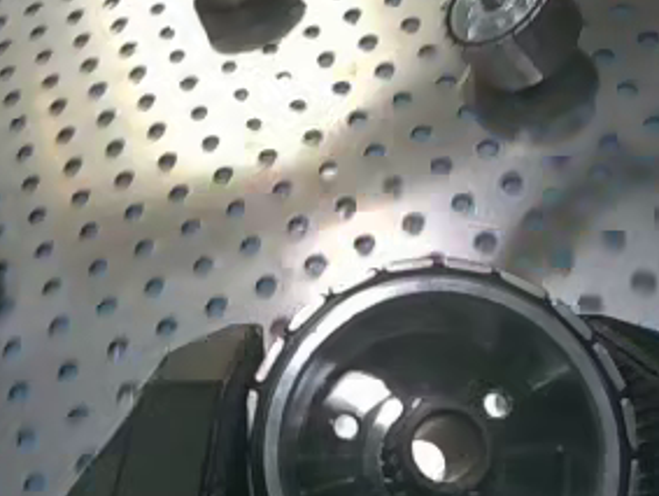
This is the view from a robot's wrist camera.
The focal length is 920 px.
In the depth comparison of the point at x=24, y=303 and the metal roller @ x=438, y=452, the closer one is the metal roller @ x=438, y=452.
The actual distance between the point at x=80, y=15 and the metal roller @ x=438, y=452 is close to 30.5 centimeters.
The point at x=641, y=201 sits 25.2 centimeters from the camera.
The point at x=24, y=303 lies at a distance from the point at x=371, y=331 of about 21.1 centimeters.
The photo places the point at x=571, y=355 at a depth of 8.8 centimeters.
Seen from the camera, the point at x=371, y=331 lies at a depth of 9.2 centimeters.
